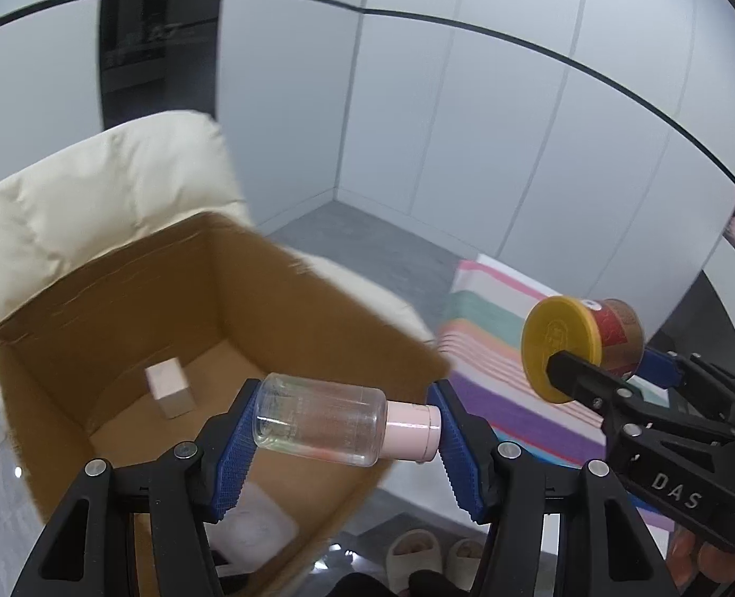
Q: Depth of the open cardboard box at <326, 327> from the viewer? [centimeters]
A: About 29.5 centimeters.
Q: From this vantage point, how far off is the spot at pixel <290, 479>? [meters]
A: About 0.328 meters.
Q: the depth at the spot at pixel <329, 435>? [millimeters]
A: About 99 millimeters.
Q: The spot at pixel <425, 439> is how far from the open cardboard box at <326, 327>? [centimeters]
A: About 20.8 centimeters.
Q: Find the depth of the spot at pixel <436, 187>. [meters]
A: About 1.401 meters.
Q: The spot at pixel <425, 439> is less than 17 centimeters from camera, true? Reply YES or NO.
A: YES.
